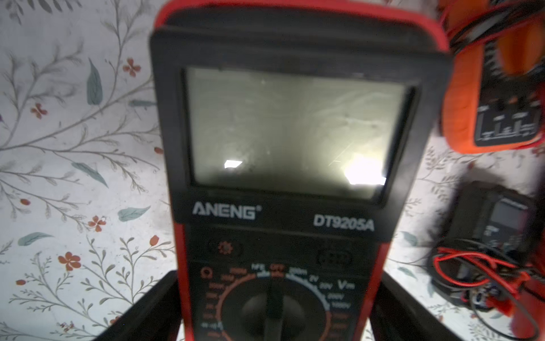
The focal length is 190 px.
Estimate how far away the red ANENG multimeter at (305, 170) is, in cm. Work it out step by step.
Actual size ≈ 7.7 cm
Opposite edges: (166, 170), (417, 170)
Size in the image = 417 − 166 = 251 px
Distance = focal length × actual size ÷ size in the image = 190 × 7.7 ÷ 251 = 5.8 cm
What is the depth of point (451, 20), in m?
0.162
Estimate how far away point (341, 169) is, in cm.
5.8
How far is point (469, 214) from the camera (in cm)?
18.9
